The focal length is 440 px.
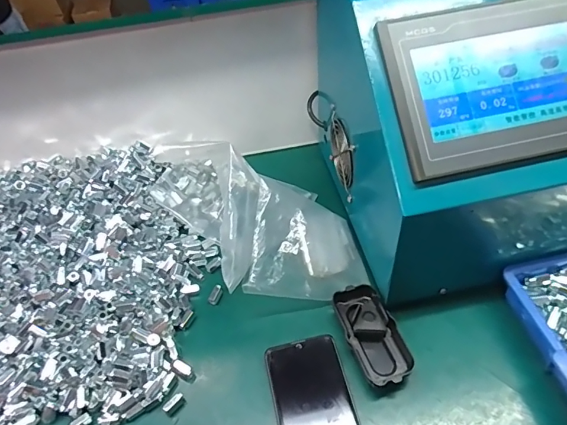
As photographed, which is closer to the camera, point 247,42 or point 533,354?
point 533,354

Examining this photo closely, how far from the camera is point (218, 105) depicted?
24.31 inches

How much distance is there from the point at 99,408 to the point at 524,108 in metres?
0.494

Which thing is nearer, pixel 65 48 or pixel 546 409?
pixel 546 409

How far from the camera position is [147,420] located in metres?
0.434

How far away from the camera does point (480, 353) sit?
0.462 metres

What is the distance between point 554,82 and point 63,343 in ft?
1.802

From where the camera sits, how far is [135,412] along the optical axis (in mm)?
435

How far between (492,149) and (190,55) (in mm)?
381

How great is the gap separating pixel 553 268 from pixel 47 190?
623mm

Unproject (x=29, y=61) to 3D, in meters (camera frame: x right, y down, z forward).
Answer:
(-0.306, -0.182, 0.526)

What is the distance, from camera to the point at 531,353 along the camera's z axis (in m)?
0.456

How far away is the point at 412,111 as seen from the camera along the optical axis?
0.386 metres

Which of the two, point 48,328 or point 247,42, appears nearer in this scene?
point 48,328

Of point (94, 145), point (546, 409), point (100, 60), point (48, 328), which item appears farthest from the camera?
point (94, 145)

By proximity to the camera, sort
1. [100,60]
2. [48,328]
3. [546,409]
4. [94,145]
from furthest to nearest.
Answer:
[94,145] > [100,60] > [48,328] > [546,409]

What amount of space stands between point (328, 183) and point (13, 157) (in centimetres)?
46.9

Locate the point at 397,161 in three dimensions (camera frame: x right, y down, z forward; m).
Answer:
(0.100, -0.045, 0.384)

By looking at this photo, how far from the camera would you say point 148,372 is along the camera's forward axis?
450 mm

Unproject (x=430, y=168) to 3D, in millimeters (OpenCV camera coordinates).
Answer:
(127, -38, 378)

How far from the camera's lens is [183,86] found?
589 mm

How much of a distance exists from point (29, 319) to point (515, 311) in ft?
1.757

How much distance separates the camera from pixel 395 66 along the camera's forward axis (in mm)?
391
